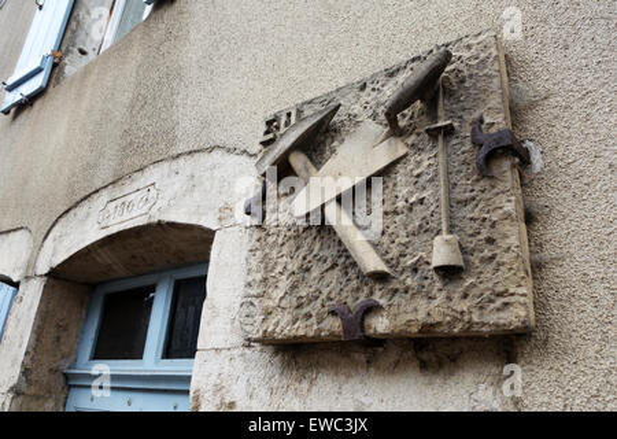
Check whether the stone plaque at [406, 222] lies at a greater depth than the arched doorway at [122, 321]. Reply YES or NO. NO
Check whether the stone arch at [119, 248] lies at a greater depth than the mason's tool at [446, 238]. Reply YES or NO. YES
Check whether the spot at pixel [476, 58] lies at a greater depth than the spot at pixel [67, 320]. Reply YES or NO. NO
